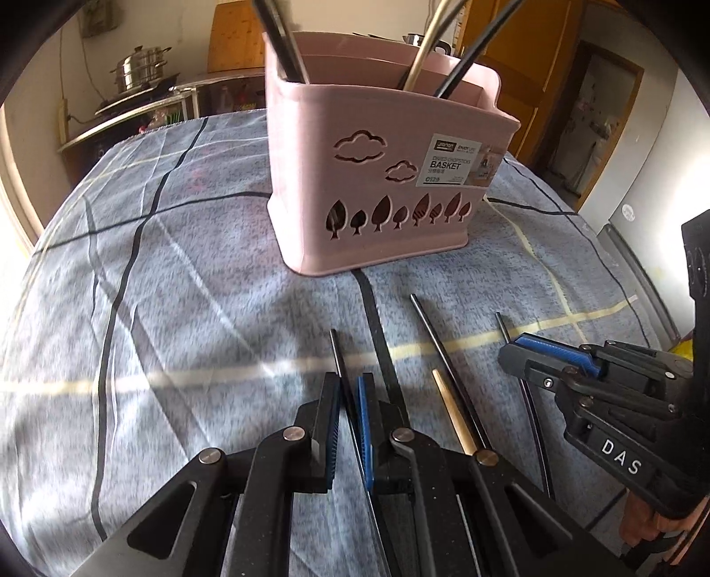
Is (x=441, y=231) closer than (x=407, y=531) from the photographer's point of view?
No

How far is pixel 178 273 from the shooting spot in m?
0.148

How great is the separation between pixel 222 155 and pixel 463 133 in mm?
250

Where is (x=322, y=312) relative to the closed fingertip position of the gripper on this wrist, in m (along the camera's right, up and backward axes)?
(-0.015, 0.034, -0.016)

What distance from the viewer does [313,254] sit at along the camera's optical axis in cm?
15.6

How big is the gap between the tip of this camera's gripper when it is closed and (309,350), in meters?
0.026

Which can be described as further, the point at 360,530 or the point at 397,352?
the point at 397,352

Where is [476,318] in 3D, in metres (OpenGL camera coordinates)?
(0.079, -0.005, -0.160)

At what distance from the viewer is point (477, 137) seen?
0.119m

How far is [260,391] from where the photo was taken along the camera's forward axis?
117 mm

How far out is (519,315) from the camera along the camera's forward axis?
165 mm

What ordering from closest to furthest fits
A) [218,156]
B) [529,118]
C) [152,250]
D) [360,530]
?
[360,530], [152,250], [218,156], [529,118]

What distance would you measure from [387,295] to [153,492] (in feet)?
0.545

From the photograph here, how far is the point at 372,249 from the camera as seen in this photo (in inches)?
6.62

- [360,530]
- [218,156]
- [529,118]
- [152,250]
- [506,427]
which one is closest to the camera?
[360,530]

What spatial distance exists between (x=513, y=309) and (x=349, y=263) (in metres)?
0.118

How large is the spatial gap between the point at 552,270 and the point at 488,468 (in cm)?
21.9

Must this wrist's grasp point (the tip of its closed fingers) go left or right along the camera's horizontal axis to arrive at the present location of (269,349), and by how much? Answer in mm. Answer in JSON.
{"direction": "left", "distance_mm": 40}

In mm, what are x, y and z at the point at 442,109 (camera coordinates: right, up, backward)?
(43, 96, -99)

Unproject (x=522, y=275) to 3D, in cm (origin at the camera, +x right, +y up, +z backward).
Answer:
(13.7, 2.8, -18.9)

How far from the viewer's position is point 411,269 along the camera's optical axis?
17.4 centimetres

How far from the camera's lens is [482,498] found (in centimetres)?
5.2

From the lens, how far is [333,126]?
0.309 ft

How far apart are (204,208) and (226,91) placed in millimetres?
1314

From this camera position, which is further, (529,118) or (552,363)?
(529,118)

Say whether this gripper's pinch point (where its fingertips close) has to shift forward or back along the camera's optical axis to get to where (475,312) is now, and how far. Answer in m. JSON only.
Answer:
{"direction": "forward", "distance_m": 0.032}

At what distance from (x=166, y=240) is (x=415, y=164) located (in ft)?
0.577
